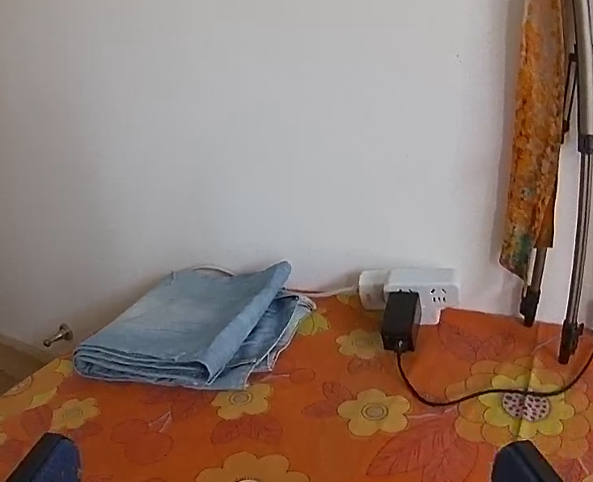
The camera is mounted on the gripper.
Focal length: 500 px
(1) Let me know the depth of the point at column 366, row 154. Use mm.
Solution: approx. 616 mm
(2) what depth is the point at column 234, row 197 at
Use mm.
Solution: approx. 735 mm
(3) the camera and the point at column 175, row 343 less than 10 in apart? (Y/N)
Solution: N
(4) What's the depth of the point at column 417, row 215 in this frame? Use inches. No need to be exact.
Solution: approx. 24 in
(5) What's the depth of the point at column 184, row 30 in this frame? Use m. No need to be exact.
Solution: approx. 0.68 m
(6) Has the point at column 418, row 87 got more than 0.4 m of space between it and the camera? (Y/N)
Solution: Y
